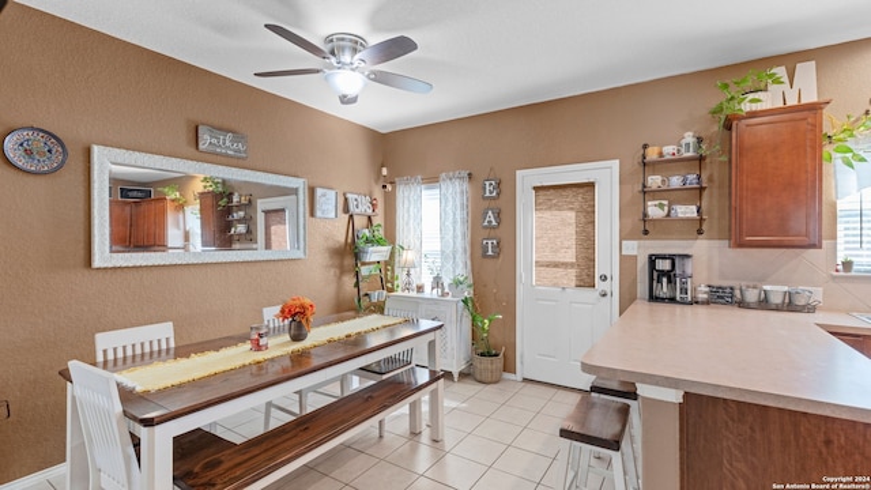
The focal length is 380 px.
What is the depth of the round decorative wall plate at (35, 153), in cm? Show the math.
Edges: (2, 150), (67, 150)
Real size ≈ 38.1 cm
Apparent size = 67 - 2 = 65 px
Distance = focal length · real size / apparent size = 380 · 38.1 / 65 = 222.7 cm
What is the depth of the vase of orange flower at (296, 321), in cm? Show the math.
Edges: (296, 296), (296, 341)
Real size ≈ 27.1 cm
Apparent size = 341 - 296 = 45 px
Distance = focal length · real size / apparent size = 380 · 27.1 / 45 = 228.8 cm
